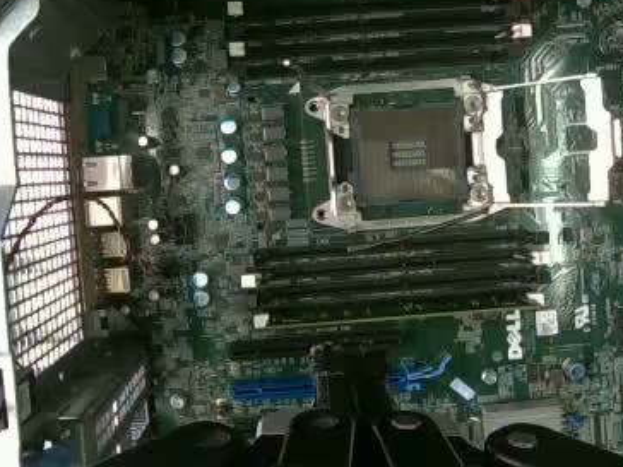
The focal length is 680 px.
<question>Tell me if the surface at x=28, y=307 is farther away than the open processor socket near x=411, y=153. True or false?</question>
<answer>false</answer>
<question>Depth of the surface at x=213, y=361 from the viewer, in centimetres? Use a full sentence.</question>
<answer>In camera coordinates, the surface at x=213, y=361 has a depth of 36.0 cm.</answer>
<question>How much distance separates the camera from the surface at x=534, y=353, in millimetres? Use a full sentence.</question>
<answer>The distance between the lens and the surface at x=534, y=353 is 361 mm.</answer>
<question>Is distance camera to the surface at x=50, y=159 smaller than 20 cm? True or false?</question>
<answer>false</answer>
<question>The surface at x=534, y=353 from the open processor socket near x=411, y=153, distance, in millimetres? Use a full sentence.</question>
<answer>The 3D distance between the surface at x=534, y=353 and the open processor socket near x=411, y=153 comes to 125 mm.</answer>
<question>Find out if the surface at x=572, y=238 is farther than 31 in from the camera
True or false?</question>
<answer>false</answer>
